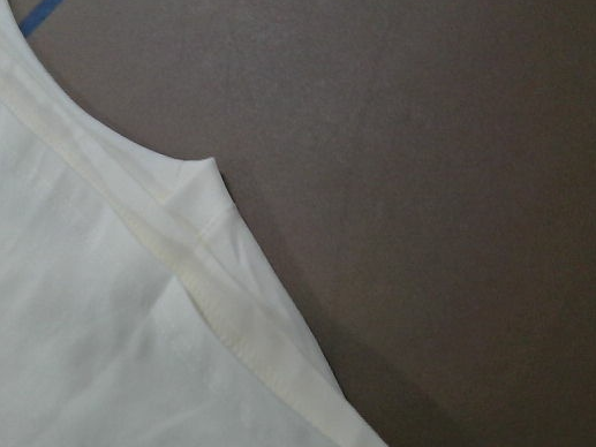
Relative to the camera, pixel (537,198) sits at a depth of 0.191 m.
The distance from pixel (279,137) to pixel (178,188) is 0.047 m.
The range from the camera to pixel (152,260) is 0.212 m.
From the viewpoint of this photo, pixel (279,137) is 0.219 m away.
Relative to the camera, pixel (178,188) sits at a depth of 0.219 m.
